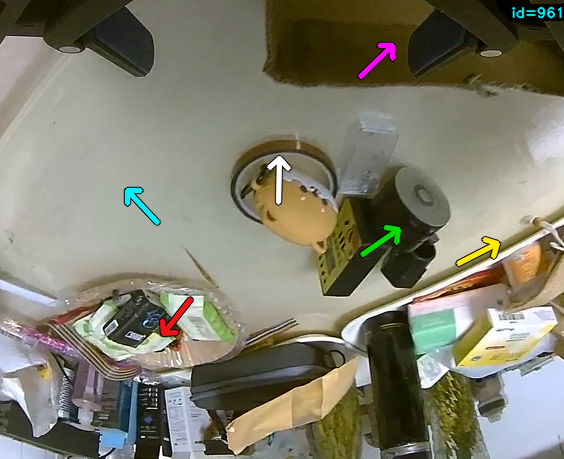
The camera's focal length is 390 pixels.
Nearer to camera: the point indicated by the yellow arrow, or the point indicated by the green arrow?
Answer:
the point indicated by the green arrow
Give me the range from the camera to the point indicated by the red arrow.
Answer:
49.8 cm
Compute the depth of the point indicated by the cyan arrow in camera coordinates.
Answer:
32.1 cm
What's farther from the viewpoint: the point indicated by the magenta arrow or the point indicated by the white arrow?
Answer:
the point indicated by the white arrow
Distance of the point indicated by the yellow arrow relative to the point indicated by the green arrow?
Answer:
21.5 cm
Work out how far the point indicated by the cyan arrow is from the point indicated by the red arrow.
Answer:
24.9 cm
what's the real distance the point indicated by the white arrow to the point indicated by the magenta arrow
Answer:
12.5 cm
